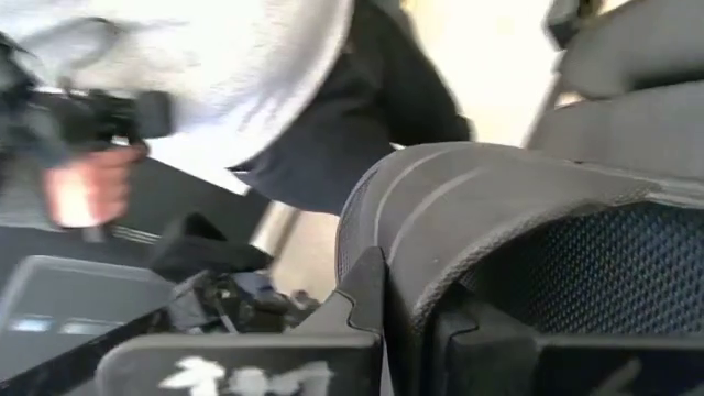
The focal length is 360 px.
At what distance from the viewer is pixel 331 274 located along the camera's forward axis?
1691 millimetres

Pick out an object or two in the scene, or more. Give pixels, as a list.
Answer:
- person (276, 77)

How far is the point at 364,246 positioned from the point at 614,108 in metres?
0.259

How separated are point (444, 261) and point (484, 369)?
28mm

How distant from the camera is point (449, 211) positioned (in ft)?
0.289

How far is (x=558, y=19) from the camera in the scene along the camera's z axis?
0.339m

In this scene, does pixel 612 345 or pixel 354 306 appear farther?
pixel 354 306

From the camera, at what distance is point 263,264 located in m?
1.362

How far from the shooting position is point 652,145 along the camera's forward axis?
0.766 feet

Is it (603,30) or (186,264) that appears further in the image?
(186,264)

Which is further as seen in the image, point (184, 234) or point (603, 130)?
point (184, 234)

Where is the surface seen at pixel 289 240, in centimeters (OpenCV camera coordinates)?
(-35.7, 22.2, 200.2)

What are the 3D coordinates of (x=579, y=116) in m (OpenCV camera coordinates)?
(0.187, -0.070, 0.291)

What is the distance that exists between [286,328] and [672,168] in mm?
433

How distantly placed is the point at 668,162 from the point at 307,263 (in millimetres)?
1711

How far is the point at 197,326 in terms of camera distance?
0.425 m

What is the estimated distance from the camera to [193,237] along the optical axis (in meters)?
1.179

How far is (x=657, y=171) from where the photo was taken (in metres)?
0.226
